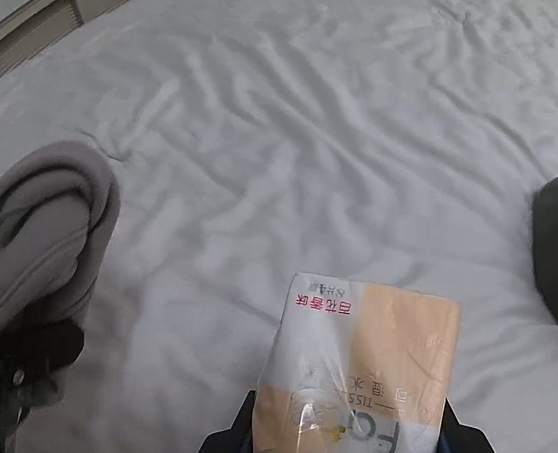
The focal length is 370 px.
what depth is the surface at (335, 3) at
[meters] About 0.478m.
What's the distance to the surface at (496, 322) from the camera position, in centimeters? About 18.7cm.
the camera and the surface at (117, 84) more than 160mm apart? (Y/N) Y.
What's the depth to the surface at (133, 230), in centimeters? About 24.2cm.
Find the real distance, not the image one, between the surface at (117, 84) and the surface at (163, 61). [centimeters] About 5.5cm.
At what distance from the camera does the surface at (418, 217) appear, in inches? About 9.3in.
